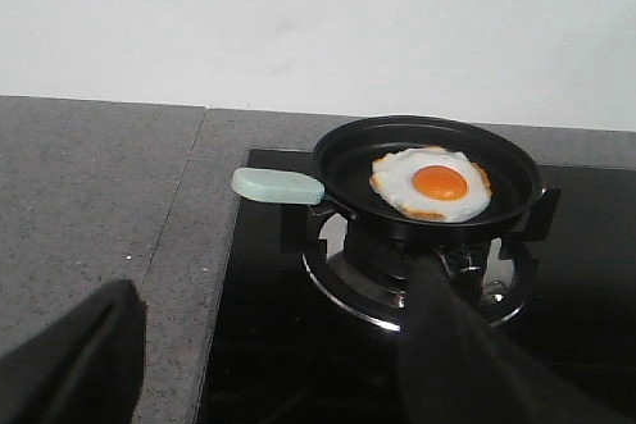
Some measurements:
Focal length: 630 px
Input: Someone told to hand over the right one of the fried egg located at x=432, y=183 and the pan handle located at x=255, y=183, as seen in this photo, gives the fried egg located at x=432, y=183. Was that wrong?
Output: no
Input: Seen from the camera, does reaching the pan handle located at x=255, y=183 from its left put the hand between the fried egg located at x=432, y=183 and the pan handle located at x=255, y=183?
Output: no
